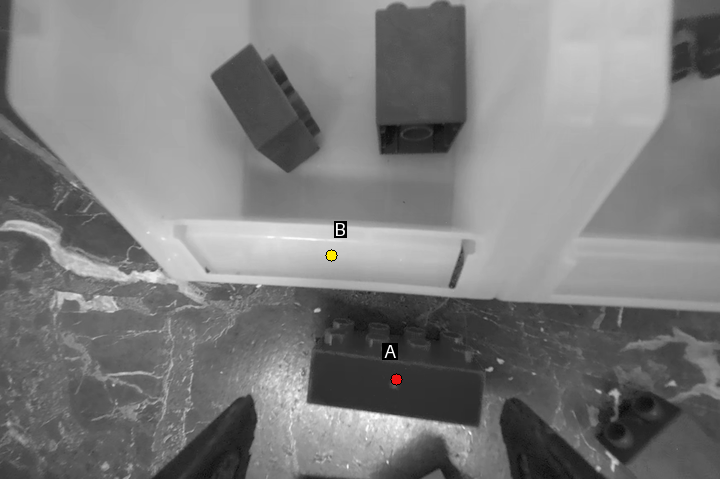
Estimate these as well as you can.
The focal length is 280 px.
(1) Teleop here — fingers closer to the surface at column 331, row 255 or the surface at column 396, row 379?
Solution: The surface at column 396, row 379
